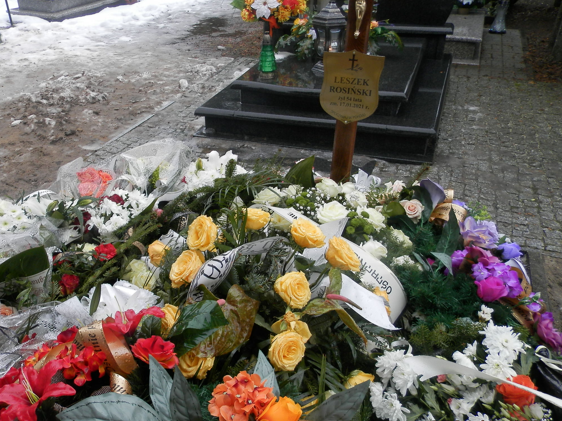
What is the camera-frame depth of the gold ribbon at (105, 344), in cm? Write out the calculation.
Edge pixels: (82, 327), (136, 368)
True size parallel to the image plane ≈ 13.1 cm
Size in pixels = √((136 - 82)² + (368 - 327)²) = 68 px
Focal length ≈ 520 px
Depth = focal length · true size / size in pixels = 520 · 13.1 / 68 = 100.2 cm
